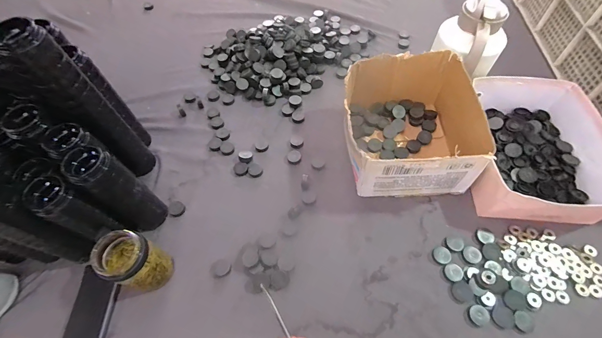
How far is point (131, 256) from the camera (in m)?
0.478
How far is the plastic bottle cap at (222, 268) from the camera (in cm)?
55.9
